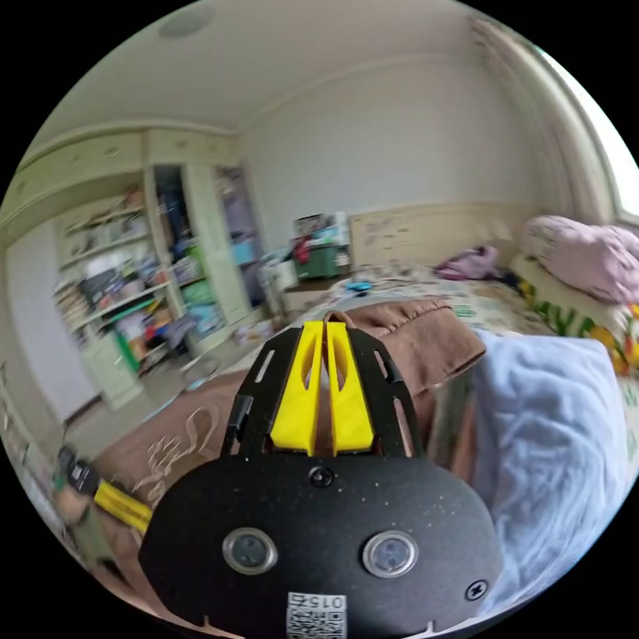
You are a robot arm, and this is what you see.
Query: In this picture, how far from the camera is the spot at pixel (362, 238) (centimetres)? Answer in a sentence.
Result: The z-distance from the camera to the spot at pixel (362, 238) is 212.4 cm.
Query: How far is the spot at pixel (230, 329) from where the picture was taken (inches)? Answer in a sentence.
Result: The range from the camera to the spot at pixel (230, 329) is 108.8 in.
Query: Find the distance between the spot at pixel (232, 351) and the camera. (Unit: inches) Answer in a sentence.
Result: The spot at pixel (232, 351) sits 90.0 in from the camera.
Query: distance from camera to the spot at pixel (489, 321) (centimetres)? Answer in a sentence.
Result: Along the camera's viewing axis, the spot at pixel (489, 321) is 76.4 cm out.
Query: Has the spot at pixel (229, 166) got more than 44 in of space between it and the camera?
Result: yes
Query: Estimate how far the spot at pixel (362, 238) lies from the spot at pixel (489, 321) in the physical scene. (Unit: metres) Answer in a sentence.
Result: The distance of the spot at pixel (489, 321) from the spot at pixel (362, 238) is about 1.686 m.
